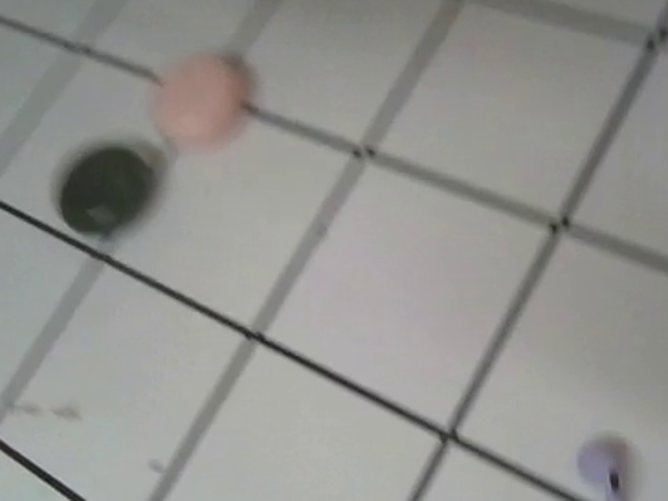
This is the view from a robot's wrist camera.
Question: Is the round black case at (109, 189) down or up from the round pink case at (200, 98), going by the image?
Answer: down

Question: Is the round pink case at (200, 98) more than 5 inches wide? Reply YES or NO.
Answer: NO

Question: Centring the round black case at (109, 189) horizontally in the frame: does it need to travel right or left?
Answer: right

